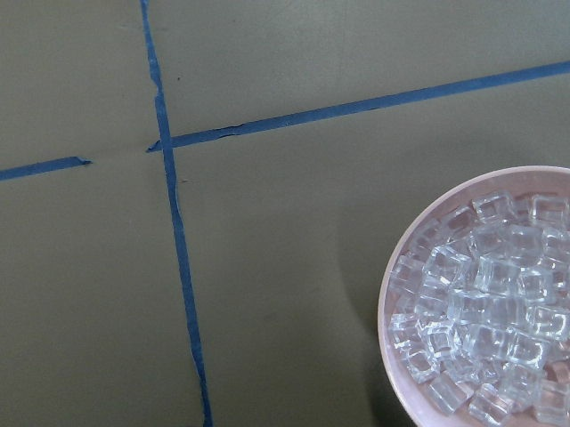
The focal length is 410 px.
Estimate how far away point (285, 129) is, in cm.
37.4
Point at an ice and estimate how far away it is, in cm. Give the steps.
Position in the image: (448, 393)
Edges: (436, 378), (463, 404)
Size in pixels = √((463 − 436)² + (404 − 378)²) = 37 px
Actual size ≈ 2.7 cm
Depth = focal length × actual size / size in pixels = 410 × 2.7 / 37 = 29.9 cm
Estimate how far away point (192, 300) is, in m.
0.374
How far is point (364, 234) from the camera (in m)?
0.365
